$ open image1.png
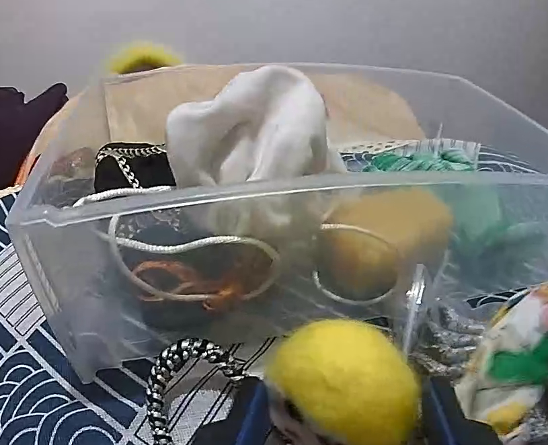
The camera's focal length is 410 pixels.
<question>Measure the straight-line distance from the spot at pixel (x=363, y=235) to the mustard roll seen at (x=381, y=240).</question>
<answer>0.8 cm</answer>
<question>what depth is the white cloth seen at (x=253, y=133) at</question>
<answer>13.8 cm</answer>
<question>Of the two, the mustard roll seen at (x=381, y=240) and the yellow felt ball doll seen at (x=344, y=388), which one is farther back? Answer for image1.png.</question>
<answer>the mustard roll</answer>
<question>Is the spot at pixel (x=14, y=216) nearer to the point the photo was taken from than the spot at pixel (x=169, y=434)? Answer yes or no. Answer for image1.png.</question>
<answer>yes</answer>
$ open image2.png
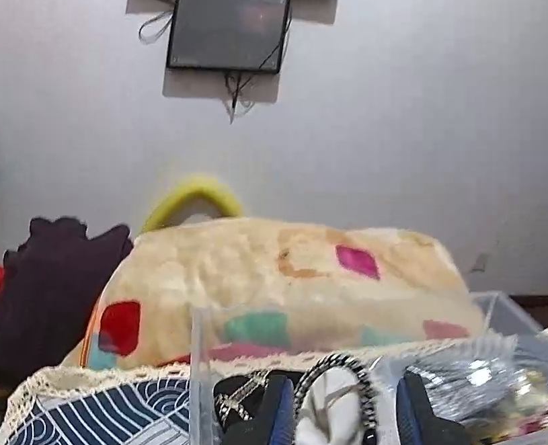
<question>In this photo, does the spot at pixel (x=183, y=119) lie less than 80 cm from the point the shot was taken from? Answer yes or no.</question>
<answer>no</answer>
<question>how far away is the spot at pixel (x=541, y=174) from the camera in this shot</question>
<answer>165.4 cm</answer>
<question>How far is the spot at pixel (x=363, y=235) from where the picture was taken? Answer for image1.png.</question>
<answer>13.8 cm</answer>
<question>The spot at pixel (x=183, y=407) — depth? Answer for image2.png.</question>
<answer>29.4 cm</answer>
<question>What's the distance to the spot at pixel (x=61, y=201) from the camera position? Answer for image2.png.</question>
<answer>146.4 cm</answer>
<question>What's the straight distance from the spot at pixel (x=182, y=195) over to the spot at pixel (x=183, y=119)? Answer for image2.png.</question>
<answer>27.5 cm</answer>
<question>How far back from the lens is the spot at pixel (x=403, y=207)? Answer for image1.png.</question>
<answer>13.3 cm</answer>
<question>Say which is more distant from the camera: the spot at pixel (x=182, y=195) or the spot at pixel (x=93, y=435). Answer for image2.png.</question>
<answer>the spot at pixel (x=182, y=195)</answer>
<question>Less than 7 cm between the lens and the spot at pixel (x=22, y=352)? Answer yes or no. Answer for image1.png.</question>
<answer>no</answer>
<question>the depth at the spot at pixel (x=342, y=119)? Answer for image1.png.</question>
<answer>29.0 cm</answer>
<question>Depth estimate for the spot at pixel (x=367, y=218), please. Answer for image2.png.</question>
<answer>163.6 cm</answer>
